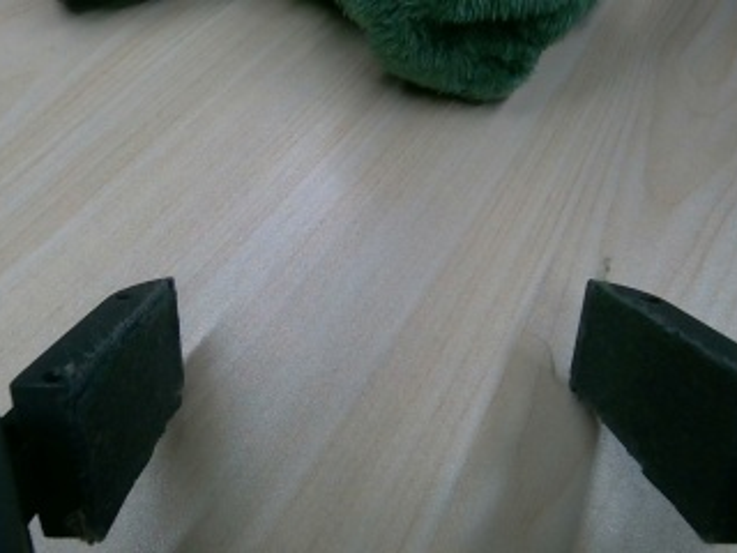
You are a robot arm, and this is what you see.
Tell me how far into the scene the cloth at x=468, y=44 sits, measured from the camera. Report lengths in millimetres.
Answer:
129 mm
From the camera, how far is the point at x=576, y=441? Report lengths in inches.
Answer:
4.0 in
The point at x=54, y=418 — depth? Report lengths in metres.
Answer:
0.055 m
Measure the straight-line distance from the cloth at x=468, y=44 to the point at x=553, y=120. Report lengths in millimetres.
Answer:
33 mm
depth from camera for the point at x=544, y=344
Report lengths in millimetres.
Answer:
111 mm
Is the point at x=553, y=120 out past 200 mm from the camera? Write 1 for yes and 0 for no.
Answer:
0
